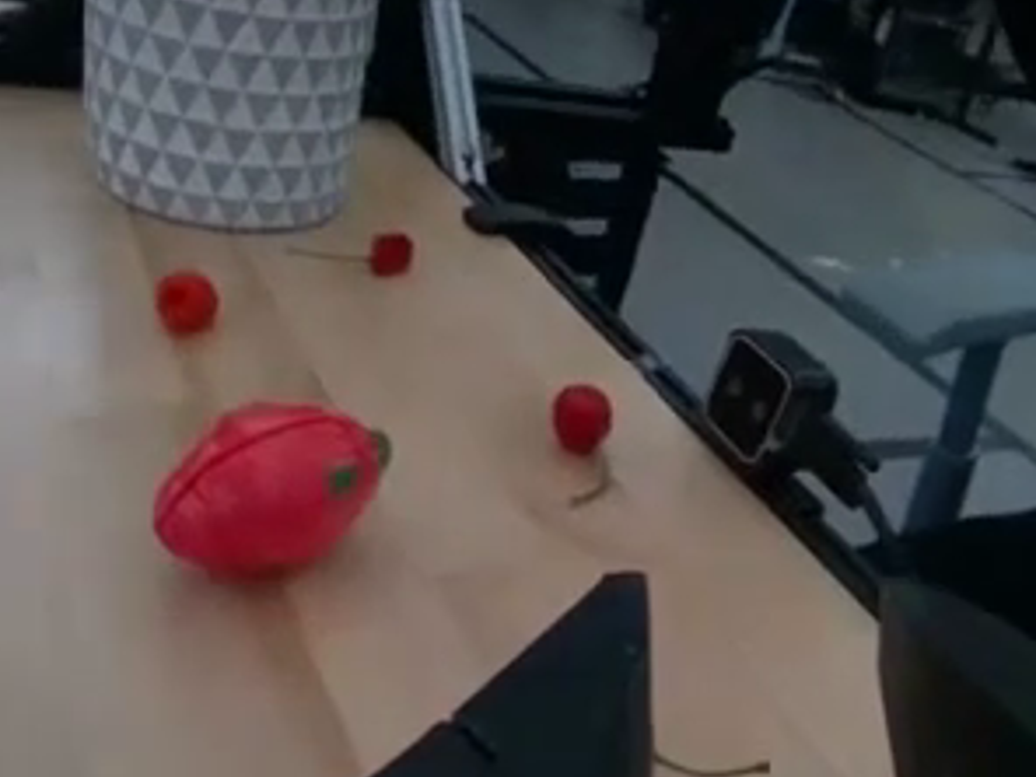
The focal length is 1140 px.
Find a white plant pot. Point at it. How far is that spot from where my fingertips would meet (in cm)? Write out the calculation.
Where the fingertips would meet: pixel (771, 639), depth ~ 11.0 cm
White plant pot: pixel (225, 47), depth ~ 51.2 cm
Ahead = object depth - fingertip depth = 51.2 - 11.0 = 40.2 cm
Right of the fingertips ~ -21.0 cm
Down from the fingertips ~ -19.8 cm
Total distance = sqrt(ahead**2 + right**2 + down**2) = sqrt(40.2**2 + (-21.0)**2 + (-19.8)**2) = 49.5 cm
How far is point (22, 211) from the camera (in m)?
0.521
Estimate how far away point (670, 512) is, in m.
0.444
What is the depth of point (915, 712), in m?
0.095
